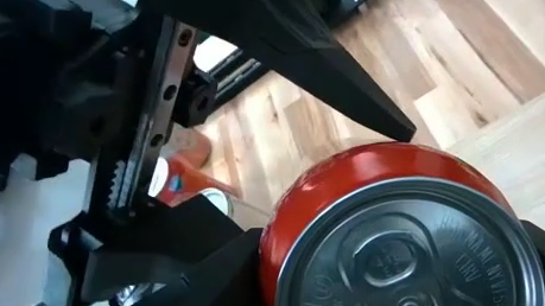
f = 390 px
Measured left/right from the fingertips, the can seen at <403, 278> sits 0.006 metres to the right.
